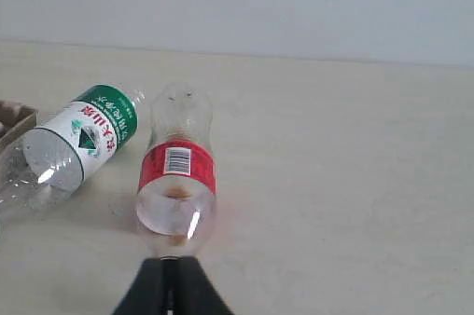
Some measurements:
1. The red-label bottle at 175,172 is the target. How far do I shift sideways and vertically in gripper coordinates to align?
The sideways and vertical offset from the gripper's axis to the red-label bottle at 175,172 is 0.4 cm right and 4.7 cm down.
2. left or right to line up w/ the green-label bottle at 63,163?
Relative to my fingers, the green-label bottle at 63,163 is on my left.
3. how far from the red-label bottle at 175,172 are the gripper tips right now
The red-label bottle at 175,172 sits 21.4 cm from the gripper's fingertips.
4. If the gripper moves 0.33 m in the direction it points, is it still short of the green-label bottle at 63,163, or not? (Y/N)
N.
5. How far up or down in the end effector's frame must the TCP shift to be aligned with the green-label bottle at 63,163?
The gripper's vertical error to the green-label bottle at 63,163, expressed in its own frame, is 5.3 cm down.
